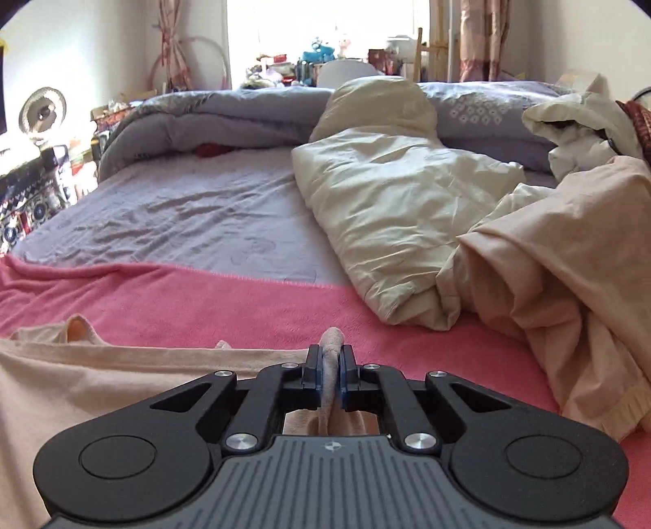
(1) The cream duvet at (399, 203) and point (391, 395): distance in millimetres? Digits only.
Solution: 264
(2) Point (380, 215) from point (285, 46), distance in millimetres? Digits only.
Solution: 2865
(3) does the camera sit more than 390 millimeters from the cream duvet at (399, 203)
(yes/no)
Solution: no
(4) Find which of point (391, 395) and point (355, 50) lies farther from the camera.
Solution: point (355, 50)
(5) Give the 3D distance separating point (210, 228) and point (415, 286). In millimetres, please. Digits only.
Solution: 283
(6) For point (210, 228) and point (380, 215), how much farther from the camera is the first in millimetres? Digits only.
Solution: 82
